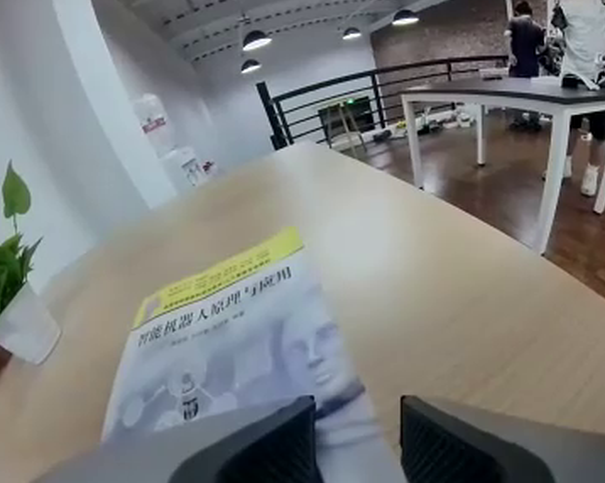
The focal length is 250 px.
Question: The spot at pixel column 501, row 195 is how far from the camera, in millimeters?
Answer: approx. 1471 mm

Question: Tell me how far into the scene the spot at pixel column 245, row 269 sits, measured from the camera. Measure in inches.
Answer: approx. 9.4 in

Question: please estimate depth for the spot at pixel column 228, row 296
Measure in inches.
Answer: approx. 8.2 in

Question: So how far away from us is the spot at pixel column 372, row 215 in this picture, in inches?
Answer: approx. 10.2 in

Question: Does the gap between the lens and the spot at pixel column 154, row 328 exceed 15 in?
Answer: no

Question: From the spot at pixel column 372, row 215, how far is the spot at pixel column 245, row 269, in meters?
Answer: approx. 0.138 m

